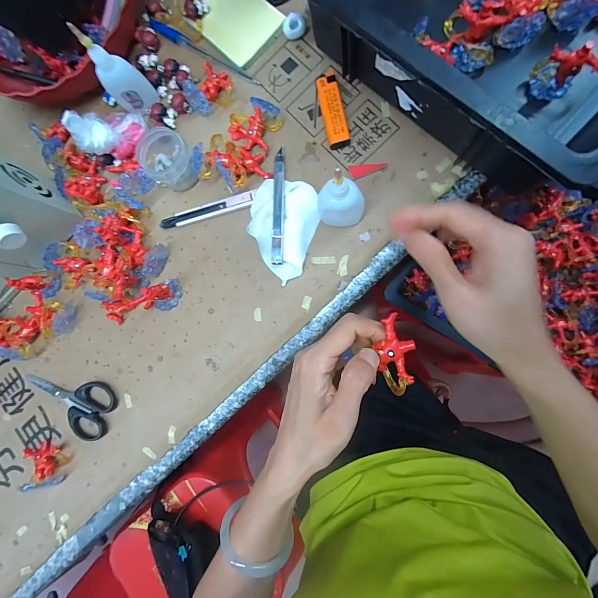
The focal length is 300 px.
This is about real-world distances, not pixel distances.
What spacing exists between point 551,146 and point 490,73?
6.25 inches

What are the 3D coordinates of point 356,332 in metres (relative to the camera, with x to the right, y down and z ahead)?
(0.041, 0.024, 0.218)

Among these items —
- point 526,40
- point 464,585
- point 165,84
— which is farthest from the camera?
point 165,84

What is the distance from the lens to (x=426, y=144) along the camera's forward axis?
0.320 m

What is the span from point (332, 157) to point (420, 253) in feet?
0.588

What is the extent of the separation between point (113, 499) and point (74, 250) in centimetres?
30.6

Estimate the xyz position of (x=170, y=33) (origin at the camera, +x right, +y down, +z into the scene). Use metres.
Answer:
(-0.160, -0.330, 0.376)

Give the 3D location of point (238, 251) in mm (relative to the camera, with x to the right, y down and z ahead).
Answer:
(-69, -54, 344)

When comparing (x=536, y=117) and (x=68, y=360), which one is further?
(x=68, y=360)

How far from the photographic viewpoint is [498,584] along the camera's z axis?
0.220m

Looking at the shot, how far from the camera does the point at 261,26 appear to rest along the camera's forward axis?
358 millimetres

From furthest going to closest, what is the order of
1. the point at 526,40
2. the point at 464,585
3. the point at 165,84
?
the point at 165,84
the point at 526,40
the point at 464,585

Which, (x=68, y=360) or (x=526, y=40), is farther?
(x=68, y=360)

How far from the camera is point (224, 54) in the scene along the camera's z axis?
1.192ft

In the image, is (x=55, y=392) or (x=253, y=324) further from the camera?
(x=55, y=392)

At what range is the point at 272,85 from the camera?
353 millimetres

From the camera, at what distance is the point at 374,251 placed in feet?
1.061

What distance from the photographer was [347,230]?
32.5 cm

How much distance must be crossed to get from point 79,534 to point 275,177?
486 mm

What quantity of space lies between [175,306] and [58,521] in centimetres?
30.2

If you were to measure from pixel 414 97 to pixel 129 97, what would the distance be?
0.309m

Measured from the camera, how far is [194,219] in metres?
0.356

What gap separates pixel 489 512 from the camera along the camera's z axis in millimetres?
321
